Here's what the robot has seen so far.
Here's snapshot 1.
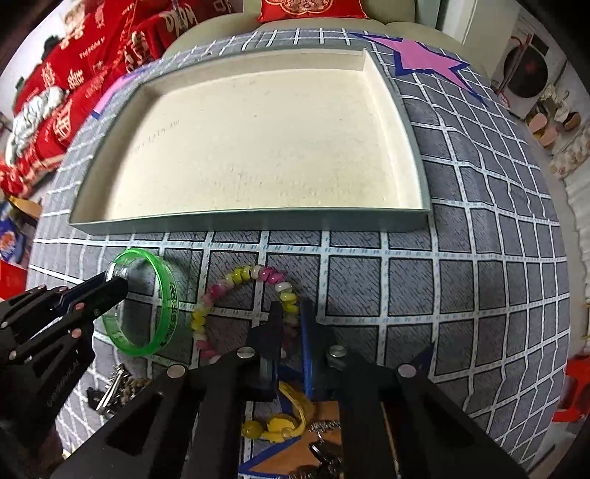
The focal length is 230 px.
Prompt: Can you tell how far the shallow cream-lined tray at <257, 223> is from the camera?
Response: 13.2 cm

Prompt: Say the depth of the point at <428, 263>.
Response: 13.2 cm

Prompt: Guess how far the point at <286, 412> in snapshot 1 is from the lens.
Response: 11.6 cm

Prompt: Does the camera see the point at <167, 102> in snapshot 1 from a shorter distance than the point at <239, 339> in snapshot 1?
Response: No

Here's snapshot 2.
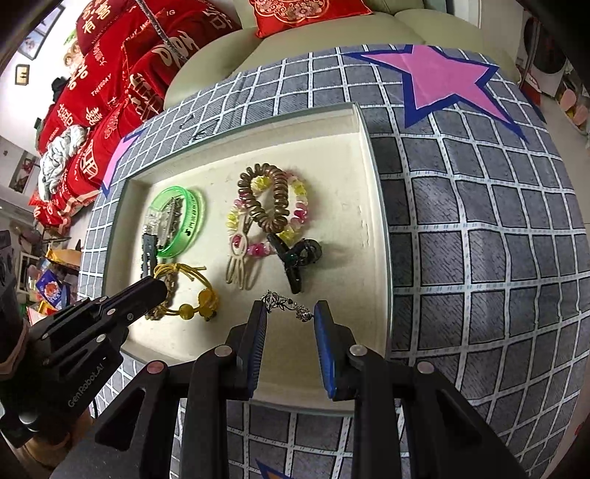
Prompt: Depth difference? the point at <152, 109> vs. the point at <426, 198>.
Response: 50.3 cm

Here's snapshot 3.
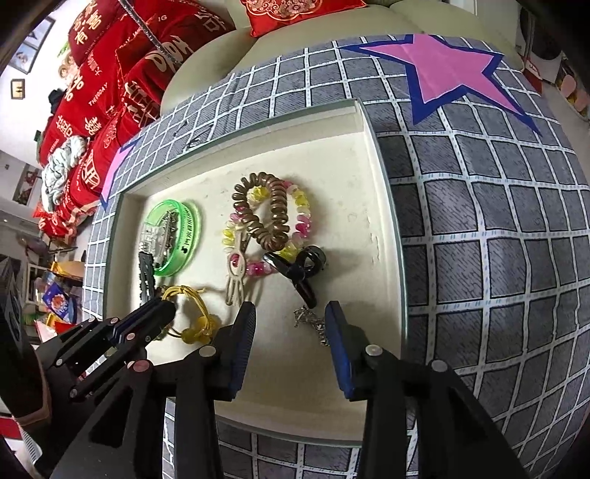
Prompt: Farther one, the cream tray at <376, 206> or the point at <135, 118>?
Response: The point at <135, 118>

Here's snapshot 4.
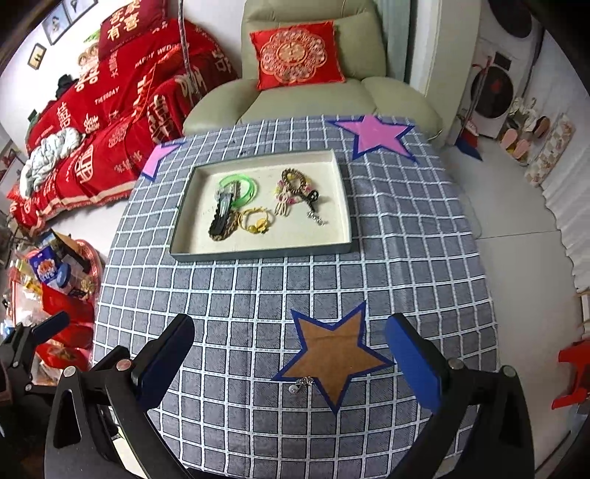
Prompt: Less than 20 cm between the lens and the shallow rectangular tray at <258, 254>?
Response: No

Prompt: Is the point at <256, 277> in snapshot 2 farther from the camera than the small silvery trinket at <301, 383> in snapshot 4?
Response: No

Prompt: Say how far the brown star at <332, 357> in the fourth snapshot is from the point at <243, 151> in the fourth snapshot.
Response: 45.0 cm

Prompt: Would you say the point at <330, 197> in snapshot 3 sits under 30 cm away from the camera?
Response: Yes

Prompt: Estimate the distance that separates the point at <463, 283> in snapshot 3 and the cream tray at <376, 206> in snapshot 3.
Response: 7.5 cm

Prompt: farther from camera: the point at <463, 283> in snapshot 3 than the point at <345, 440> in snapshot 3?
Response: Yes

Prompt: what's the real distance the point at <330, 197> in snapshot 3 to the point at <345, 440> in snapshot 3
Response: 15.1 cm

